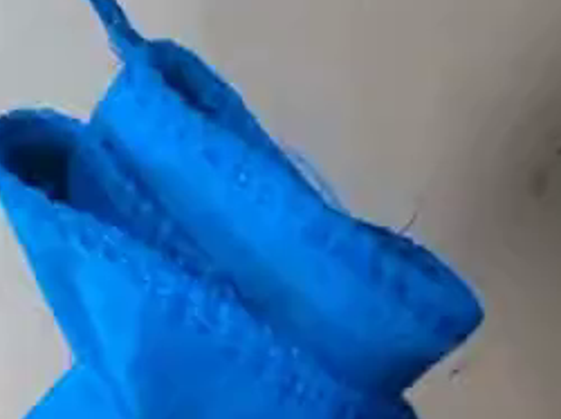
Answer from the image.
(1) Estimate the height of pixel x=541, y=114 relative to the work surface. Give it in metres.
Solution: 0.000 m.
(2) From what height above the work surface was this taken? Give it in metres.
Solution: 0.302 m.
